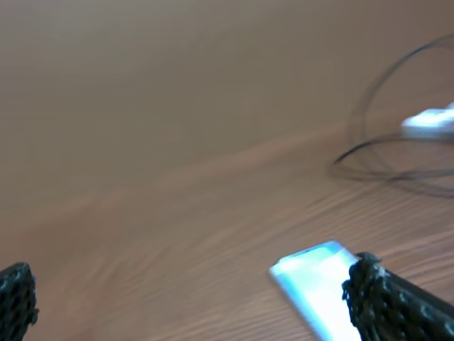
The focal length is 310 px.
**Would moving the gripper 30 cm in its pointing direction leave it still before the phone at (310,273)?**
No

**Where is the phone at (310,273) left-right relative to the gripper fingers, and how far? Report lengths in centimeters.**
13.3 cm to the right

